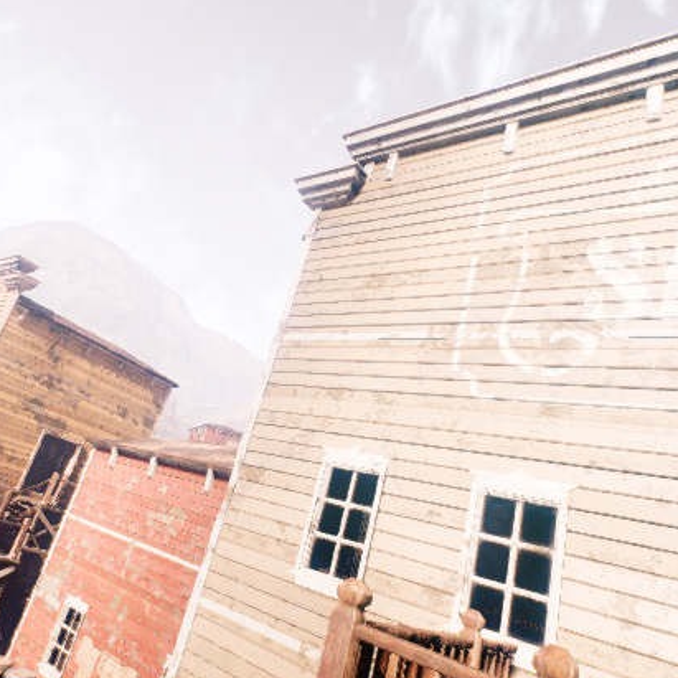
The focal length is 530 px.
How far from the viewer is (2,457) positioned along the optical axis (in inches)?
697

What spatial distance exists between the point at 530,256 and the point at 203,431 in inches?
2006

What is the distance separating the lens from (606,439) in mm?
5516

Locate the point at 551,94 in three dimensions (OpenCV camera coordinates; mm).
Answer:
(2897, -3378, 7638)

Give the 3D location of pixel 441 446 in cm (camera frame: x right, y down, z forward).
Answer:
(116, 125, 634)

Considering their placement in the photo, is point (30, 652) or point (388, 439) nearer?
point (388, 439)

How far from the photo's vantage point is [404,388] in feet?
22.8

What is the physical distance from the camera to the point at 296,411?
7681mm

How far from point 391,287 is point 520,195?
2.09 meters

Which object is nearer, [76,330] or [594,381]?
[594,381]

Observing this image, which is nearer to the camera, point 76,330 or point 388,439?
point 388,439

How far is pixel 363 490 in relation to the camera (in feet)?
34.9

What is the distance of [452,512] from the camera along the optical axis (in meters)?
5.95

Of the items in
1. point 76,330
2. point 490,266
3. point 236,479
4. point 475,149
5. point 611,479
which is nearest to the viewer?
point 611,479

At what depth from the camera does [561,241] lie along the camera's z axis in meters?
6.76

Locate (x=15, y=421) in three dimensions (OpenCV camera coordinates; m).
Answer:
(-11.79, 3.01, 18.09)

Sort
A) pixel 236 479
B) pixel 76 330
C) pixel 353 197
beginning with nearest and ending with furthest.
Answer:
1. pixel 236 479
2. pixel 353 197
3. pixel 76 330

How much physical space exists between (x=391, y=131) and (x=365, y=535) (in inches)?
250

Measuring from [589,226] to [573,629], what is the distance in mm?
4391

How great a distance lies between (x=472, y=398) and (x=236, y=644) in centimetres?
421

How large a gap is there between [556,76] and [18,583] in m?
18.1

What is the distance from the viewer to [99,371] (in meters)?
20.9

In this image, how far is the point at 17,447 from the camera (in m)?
18.1
